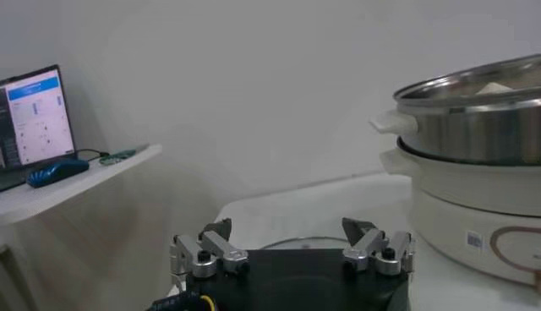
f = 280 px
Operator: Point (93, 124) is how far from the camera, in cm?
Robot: The camera is 77.9 cm from point (93, 124).
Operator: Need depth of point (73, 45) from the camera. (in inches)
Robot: Roughly 28.6 in from the viewpoint.
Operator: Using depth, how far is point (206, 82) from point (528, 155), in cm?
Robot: Roughly 63.6 cm.
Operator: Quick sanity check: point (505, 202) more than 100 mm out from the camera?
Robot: Yes
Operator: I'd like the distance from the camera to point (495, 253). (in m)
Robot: It's roughly 0.297 m from the lens.
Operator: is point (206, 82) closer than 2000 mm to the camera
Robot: Yes
